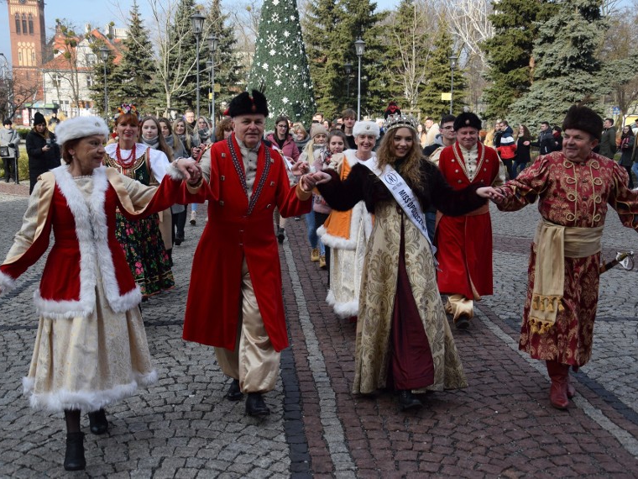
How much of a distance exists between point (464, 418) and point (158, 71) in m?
40.9

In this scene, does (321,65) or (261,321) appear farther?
(321,65)

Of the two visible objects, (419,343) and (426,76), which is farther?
(426,76)

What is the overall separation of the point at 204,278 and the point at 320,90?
45.7 metres

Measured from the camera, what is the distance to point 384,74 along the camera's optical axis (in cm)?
4697

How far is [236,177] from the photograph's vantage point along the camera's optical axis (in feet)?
15.1

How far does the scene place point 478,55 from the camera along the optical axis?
1787 inches

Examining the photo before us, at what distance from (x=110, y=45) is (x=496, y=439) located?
68984 millimetres

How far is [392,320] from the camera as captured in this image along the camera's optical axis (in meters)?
4.76

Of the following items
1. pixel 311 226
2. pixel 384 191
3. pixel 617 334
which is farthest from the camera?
pixel 311 226

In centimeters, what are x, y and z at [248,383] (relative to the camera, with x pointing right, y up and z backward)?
(-47, -96, -455)

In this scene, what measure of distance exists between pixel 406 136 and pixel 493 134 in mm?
17763

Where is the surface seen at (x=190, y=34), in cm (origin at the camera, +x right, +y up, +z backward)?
(-769, 1229, -4127)

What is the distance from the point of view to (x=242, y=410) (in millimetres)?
4786

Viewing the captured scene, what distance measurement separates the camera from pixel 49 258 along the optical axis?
4158mm

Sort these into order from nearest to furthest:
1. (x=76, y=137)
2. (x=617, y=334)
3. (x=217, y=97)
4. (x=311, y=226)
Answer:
(x=76, y=137)
(x=617, y=334)
(x=311, y=226)
(x=217, y=97)

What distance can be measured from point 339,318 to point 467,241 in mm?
1529

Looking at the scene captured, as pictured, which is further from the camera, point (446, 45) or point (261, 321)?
point (446, 45)

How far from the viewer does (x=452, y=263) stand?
6886 mm

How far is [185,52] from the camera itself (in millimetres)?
42413

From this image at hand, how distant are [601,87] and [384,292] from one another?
27690 millimetres

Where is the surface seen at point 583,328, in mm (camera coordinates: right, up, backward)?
(1898, -637, -4873)

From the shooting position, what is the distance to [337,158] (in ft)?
23.1
